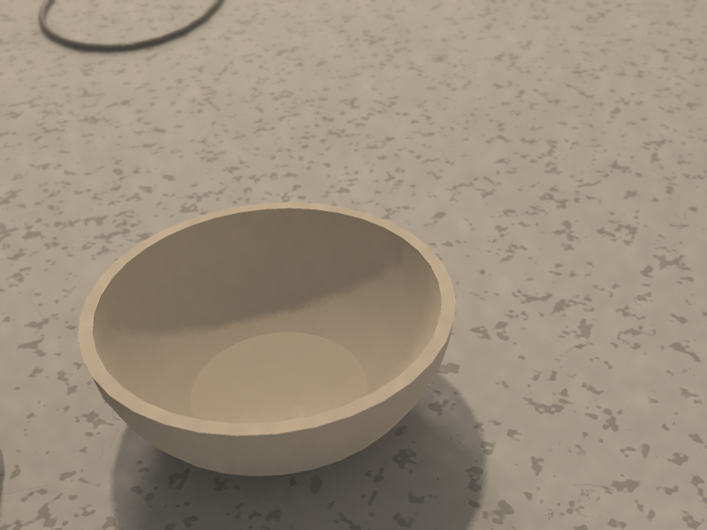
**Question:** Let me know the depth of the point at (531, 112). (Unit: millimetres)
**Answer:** 329mm

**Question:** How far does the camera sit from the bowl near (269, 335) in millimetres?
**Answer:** 215mm

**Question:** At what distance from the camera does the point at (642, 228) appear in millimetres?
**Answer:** 258mm

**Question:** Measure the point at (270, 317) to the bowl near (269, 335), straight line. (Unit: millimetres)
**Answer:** 5mm

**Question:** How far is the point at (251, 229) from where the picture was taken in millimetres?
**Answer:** 215mm

